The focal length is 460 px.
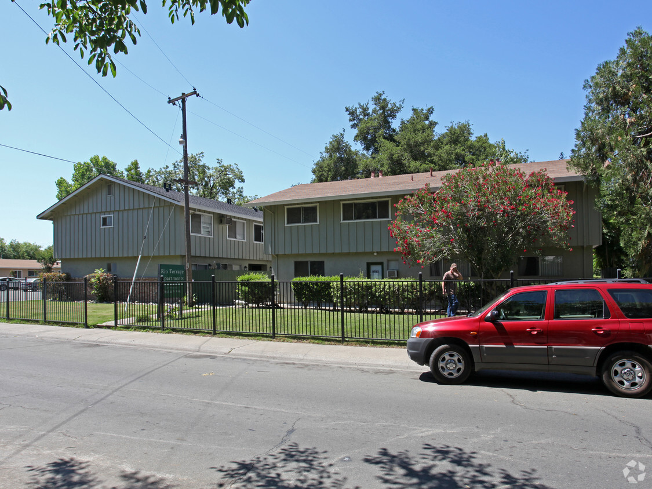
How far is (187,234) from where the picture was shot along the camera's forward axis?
1816 cm

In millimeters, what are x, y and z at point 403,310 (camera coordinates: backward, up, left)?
(-11305, -1614, -1875)

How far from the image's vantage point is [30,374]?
27.7 ft

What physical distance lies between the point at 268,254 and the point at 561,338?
16.5m

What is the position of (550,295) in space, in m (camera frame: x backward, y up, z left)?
(-7.40, -0.82, -3.57)

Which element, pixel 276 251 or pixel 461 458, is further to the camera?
pixel 276 251

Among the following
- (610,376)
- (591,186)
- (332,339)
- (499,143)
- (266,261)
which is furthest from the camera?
(499,143)

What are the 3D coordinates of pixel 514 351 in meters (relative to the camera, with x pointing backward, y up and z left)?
(-7.37, -1.70, -2.99)

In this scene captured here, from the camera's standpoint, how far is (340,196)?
20344 mm

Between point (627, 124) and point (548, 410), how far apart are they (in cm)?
1588

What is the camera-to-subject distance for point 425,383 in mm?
7891

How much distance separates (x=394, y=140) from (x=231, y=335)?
38029 millimetres

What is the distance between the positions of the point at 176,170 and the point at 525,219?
47190mm

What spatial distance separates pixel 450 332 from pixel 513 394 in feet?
4.26

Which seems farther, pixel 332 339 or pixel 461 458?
pixel 332 339

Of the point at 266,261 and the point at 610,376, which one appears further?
the point at 266,261

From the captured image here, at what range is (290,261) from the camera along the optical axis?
22438mm

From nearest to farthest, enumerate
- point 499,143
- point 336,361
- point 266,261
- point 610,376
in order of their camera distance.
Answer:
point 610,376 < point 336,361 < point 266,261 < point 499,143

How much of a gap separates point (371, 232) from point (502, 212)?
23.2 ft

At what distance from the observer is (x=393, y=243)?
19.9 m

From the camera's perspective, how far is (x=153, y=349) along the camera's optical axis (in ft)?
38.2

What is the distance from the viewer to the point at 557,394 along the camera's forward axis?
710cm

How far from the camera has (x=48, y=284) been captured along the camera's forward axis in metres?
16.7
